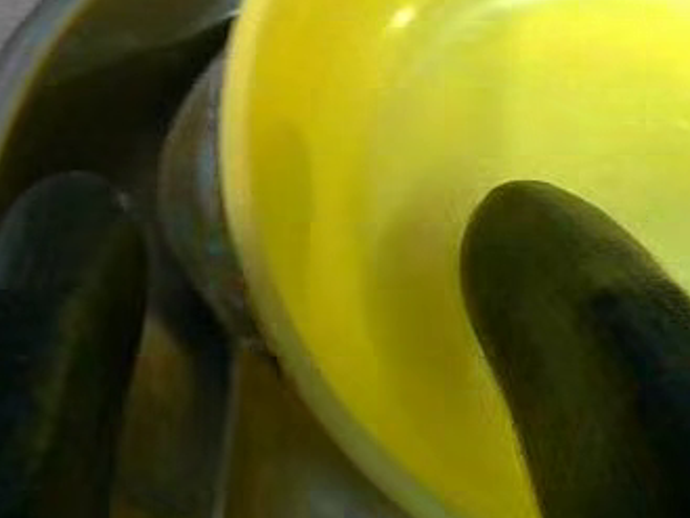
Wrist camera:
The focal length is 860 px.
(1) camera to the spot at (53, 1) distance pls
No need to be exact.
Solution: 14 centimeters.
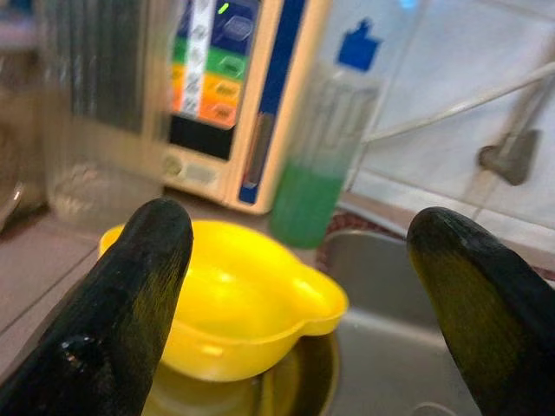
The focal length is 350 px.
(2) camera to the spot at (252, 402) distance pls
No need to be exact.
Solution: 19 centimeters.
